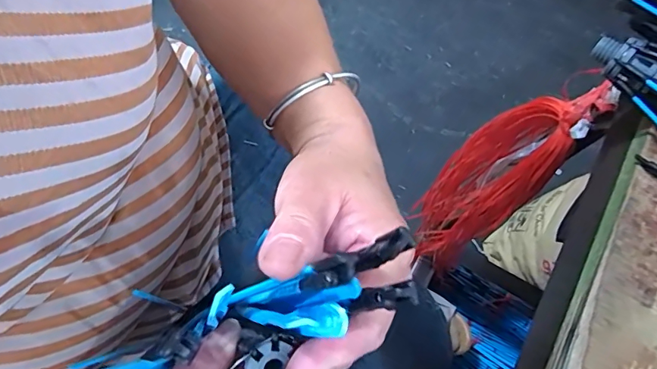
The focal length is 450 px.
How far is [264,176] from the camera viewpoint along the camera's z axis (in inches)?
14.60

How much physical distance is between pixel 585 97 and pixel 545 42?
39.80 inches

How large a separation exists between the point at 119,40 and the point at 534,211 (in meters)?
0.952

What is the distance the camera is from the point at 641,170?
0.260m

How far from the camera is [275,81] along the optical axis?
25.2cm

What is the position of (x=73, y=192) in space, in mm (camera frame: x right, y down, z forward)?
(-93, 3, 162)

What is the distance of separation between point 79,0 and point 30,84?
1.28 inches

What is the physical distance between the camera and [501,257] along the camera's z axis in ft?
3.340

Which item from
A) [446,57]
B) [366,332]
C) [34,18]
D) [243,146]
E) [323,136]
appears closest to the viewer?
[34,18]

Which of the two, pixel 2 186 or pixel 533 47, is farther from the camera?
pixel 533 47

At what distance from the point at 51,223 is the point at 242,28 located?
150 millimetres

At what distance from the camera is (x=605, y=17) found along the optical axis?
1.264 m

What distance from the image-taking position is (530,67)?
1241mm

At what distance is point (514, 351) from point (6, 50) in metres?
0.985

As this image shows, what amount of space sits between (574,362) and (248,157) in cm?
26.1

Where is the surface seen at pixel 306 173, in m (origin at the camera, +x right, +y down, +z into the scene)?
(-0.010, -0.005, 0.199)

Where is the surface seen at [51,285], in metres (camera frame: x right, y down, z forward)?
(-0.127, 0.046, 0.202)

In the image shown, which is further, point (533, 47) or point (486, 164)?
point (533, 47)

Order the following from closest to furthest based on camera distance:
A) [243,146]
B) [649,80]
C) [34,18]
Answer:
1. [34,18]
2. [649,80]
3. [243,146]

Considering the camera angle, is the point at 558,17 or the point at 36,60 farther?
the point at 558,17

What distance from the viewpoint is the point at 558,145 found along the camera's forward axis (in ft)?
1.336

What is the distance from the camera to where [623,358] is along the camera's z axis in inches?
8.95

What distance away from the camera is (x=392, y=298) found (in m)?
0.380
